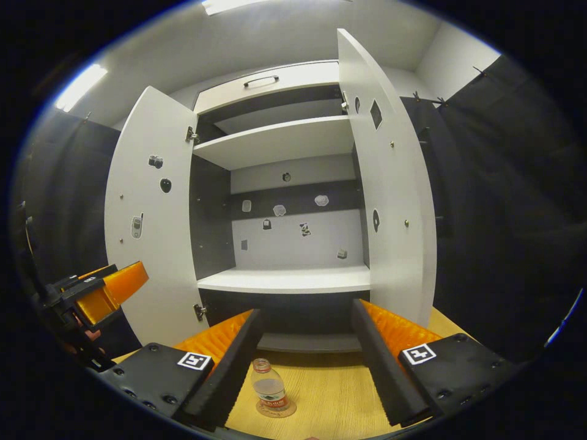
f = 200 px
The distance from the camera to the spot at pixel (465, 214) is 70.1 centimetres.
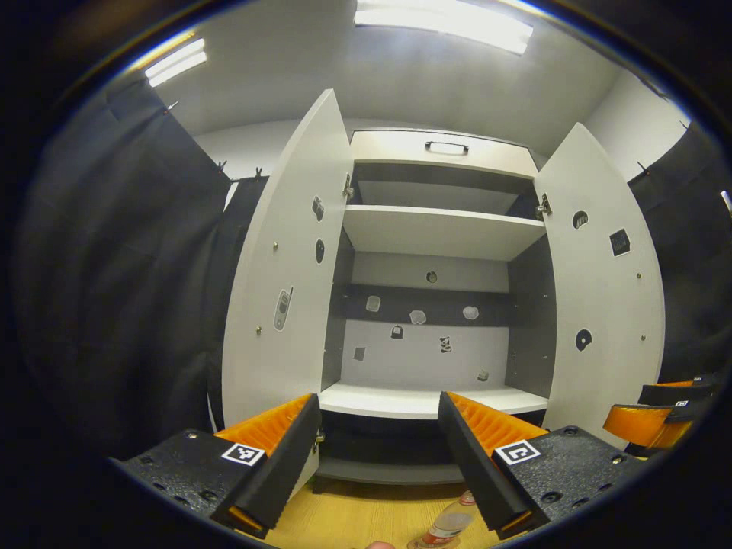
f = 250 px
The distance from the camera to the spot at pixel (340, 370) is 65.2 centimetres.
